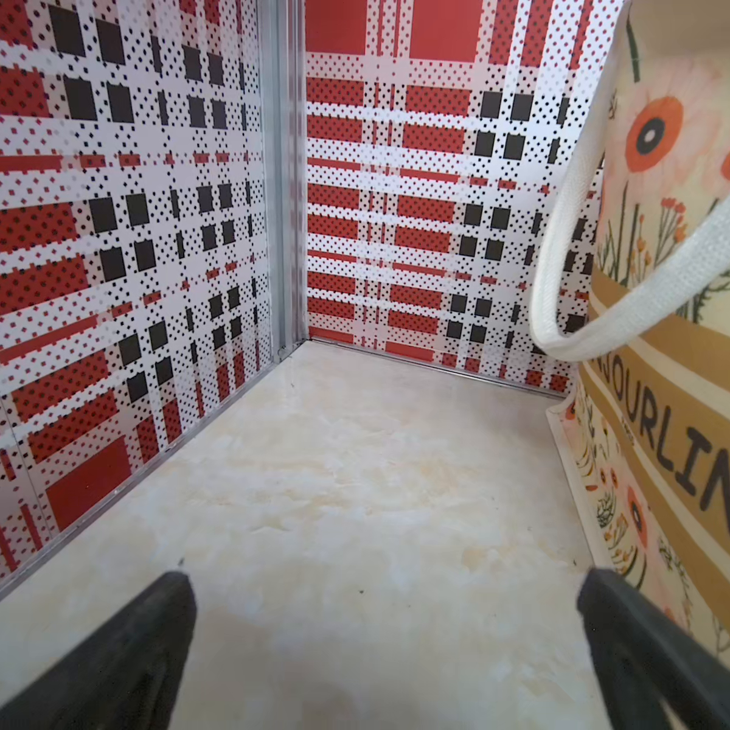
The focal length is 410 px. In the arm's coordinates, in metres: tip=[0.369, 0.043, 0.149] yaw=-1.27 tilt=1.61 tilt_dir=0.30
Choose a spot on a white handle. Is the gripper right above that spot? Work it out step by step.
White handle: at (681, 265)
Spot straight below the gripper: below the picture
Error right in the picture ≈ 0.095 m
Error up in the picture ≈ 0.073 m
Picture right, in the arm's axes = (cos(yaw), sin(yaw)) = (cos(-1.27), sin(-1.27)) = (0.296, -0.955)
Picture up, in the arm's axes = (-sin(yaw), cos(yaw)) = (0.955, 0.296)
Move = error right × picture right + error up × picture up = 0.095 × (0.296, -0.955) + 0.073 × (0.955, 0.296) = (0.098, -0.069) m
Target = tip + move = (0.369, 0.043) + (0.098, -0.069) = (0.467, -0.026) m
Length of the move = √(0.098² + (-0.069)²) = 0.120 m
Lined up (within 0.02 m)? 0.120 ≥ 0.02, so no
